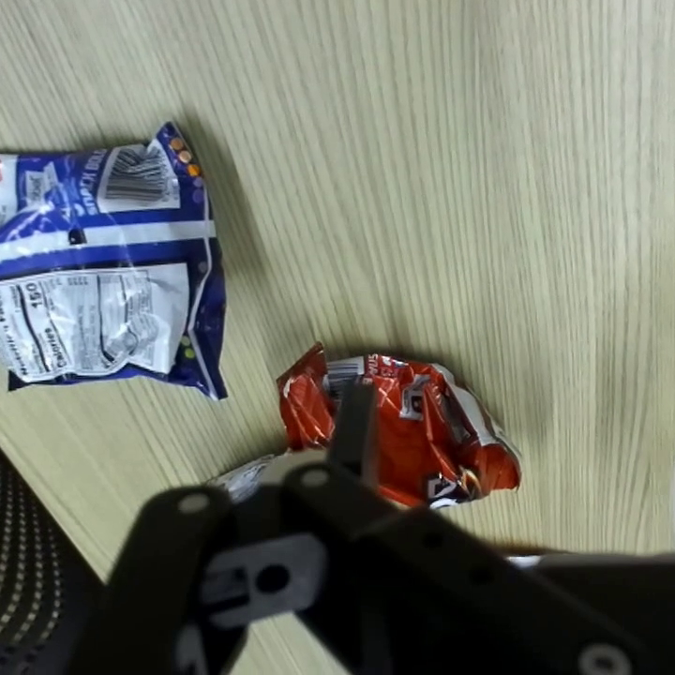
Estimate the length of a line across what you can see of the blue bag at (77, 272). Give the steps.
Physical size: about 10.4 cm
Edge pixels: (65, 153), (88, 380)
Size in pixels = sqrt((88 - 65)^2 + (380 - 153)^2) = 228 px
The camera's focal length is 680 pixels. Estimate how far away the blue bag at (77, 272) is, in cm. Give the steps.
Distance from the camera = focal length * physical size / size in pixels = 680 * 10.4 / 228 = 31.0 cm
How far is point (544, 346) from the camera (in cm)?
38.2
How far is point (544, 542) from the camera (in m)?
0.483
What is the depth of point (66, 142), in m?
0.320
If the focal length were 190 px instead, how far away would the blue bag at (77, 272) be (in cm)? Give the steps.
Distance from the camera = focal length * physical size / size in pixels = 190 * 10.4 / 228 = 8.7 cm
